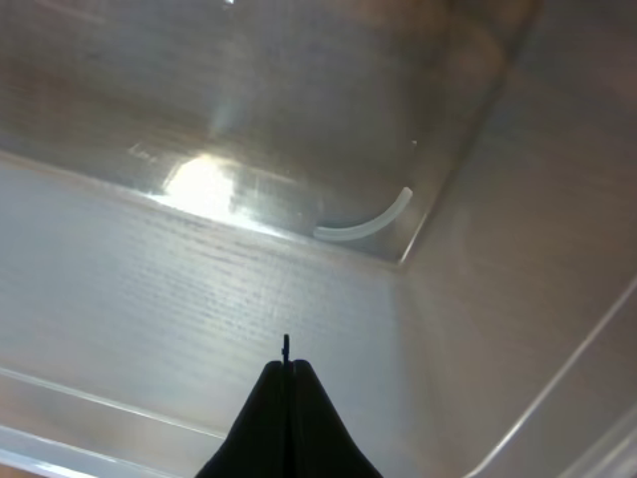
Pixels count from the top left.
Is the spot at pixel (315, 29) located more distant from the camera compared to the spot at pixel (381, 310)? no
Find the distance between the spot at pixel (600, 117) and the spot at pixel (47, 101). 18.8 cm
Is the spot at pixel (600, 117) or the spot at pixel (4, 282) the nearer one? the spot at pixel (600, 117)
